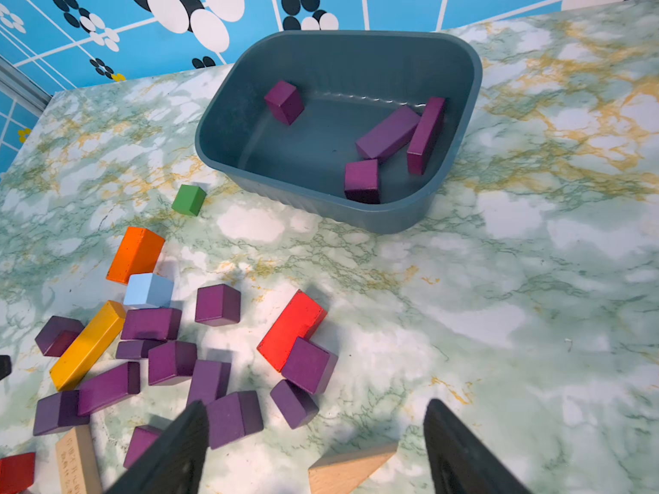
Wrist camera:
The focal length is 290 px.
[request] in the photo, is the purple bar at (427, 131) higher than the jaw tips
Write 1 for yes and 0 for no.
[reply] 1.
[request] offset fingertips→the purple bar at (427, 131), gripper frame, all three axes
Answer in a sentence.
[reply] To bring the fingertips to the purple bar at (427, 131), the gripper must move 10.2 cm right, 6.3 cm up and 20.6 cm forward.
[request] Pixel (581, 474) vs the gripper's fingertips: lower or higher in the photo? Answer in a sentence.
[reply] In the photo, pixel (581, 474) appears lower than the gripper's fingertips.
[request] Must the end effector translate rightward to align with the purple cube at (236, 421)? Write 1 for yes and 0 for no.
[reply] 0
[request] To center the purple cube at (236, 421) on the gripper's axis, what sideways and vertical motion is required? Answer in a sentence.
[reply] The sideways and vertical offset from the gripper's axis to the purple cube at (236, 421) is 5.4 cm left and 11.1 cm down.
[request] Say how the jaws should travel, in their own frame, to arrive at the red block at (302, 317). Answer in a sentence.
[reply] In the end effector's own frame, reaching the red block at (302, 317) takes a move of 0.6 cm left, 6.6 cm down and 13.1 cm forward.
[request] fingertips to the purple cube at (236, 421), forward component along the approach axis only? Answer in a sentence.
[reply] Ignoring sideways offset, the purple cube at (236, 421) is ahead of the fingertips along the gripper's pointing direction by 7.5 cm.
